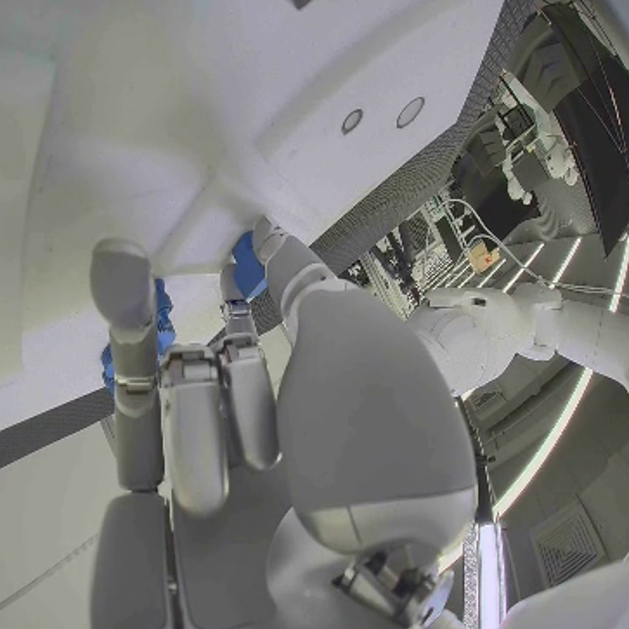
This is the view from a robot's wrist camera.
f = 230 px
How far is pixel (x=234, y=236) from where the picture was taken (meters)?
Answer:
0.128 meters
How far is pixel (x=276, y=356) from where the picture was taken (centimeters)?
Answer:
131.1 centimeters
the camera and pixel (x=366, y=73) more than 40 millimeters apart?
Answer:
Yes
